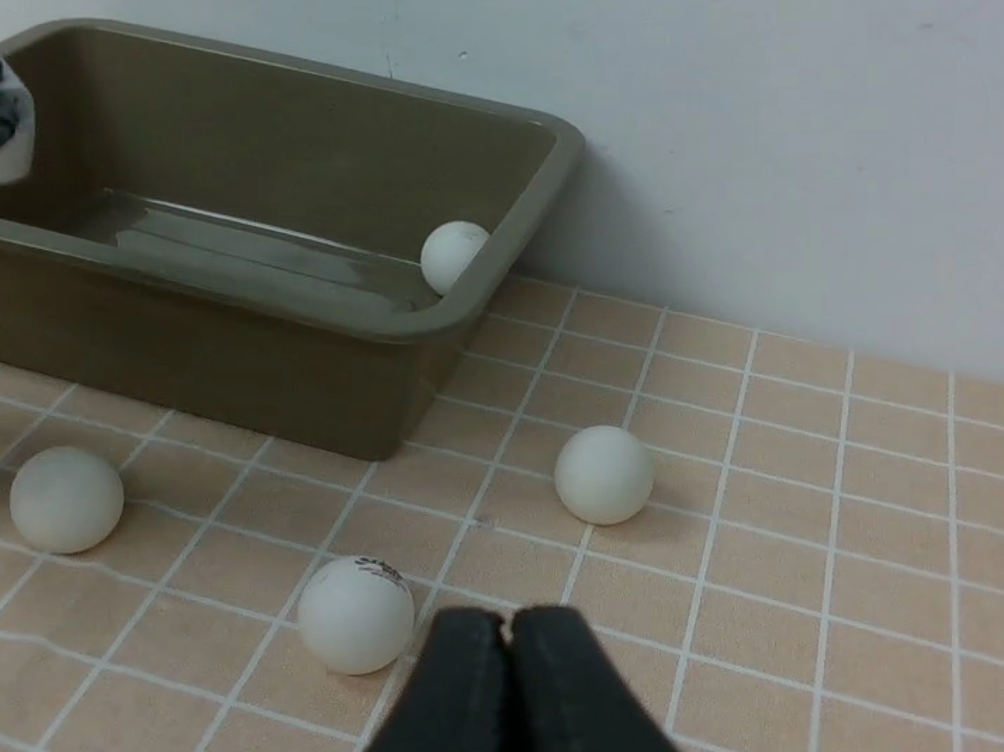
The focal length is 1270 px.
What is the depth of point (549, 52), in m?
0.631
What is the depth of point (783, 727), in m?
0.444
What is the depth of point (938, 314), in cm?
63.6
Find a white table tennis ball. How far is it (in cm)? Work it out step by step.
Position in the image: (355, 613)
Edges: (316, 573), (398, 656)
Size in pixels = sqrt((398 - 316)^2 + (656 - 573)^2) = 117 px
Actual size: about 4.0 cm
Distance from the camera = focal length * actual size / size in pixels = 1270 * 4.0 / 117 = 43.4 cm
